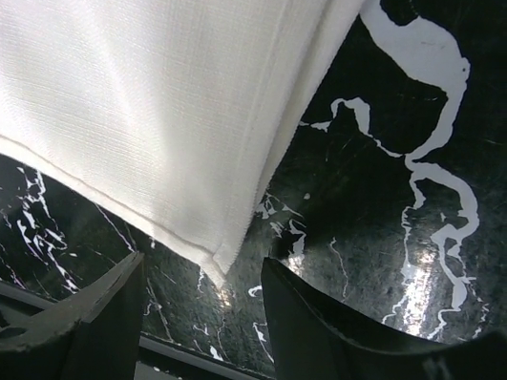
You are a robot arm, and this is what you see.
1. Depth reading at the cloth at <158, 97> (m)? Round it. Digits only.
0.12
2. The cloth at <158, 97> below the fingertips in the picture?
no
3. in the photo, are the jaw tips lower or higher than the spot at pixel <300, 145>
lower
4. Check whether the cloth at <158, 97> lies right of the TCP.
no
